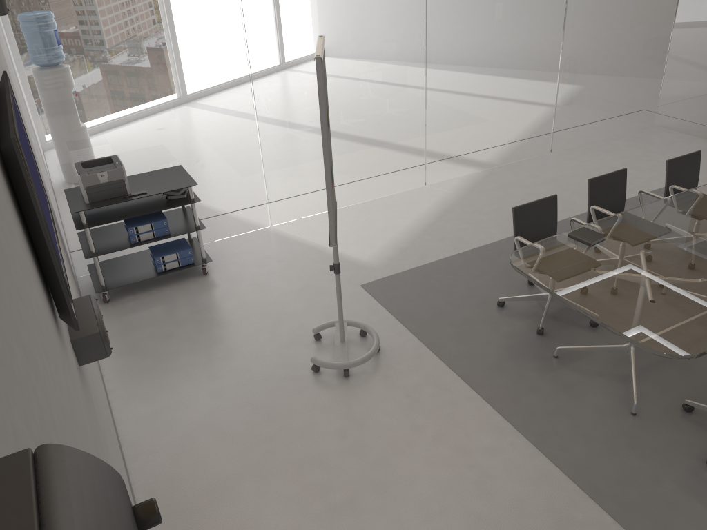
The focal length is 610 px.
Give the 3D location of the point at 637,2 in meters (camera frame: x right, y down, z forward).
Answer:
(3.39, -3.14, 7.31)

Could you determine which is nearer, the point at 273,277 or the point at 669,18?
the point at 273,277

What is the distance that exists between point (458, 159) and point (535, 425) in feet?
13.2

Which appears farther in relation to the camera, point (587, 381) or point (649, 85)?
point (649, 85)

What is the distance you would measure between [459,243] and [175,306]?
8.50ft

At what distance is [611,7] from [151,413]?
669cm

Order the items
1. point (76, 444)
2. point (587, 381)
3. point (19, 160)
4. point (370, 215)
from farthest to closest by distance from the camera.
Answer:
point (370, 215), point (587, 381), point (19, 160), point (76, 444)

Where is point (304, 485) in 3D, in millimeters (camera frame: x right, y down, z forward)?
(-270, 1205, 3343)

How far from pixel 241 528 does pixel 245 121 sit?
3.70 m

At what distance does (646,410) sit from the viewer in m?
3.69

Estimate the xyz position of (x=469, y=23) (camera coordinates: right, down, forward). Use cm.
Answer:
(120, -250, 634)

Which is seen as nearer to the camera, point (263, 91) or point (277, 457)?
point (277, 457)

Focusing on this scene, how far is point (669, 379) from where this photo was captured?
3914 mm

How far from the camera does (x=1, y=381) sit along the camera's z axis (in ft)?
2.37

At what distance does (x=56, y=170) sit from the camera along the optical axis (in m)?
5.06

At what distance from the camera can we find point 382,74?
6.11m

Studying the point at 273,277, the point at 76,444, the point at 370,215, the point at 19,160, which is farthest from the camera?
the point at 370,215

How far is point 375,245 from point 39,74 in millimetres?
3108

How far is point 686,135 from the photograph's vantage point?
26.1ft

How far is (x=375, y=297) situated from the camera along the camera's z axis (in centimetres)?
496

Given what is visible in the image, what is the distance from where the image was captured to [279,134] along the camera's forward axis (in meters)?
5.87

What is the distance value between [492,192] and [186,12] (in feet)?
11.7

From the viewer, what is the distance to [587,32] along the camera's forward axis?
23.4 feet
